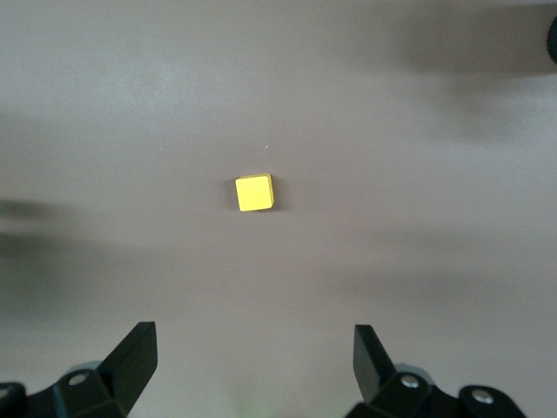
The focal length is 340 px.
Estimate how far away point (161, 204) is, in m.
0.570
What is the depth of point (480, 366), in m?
0.603
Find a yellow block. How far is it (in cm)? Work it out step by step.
Position in the image: (254, 189)
Opposite edges: (252, 175), (257, 209)
Span in pixels = sqrt((257 - 252)^2 + (209 - 175)^2) = 34 px
Real span: about 5.1 cm
Depth = focal length * real span / span in pixels = 340 * 5.1 / 34 = 51.0 cm
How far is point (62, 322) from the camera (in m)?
0.626
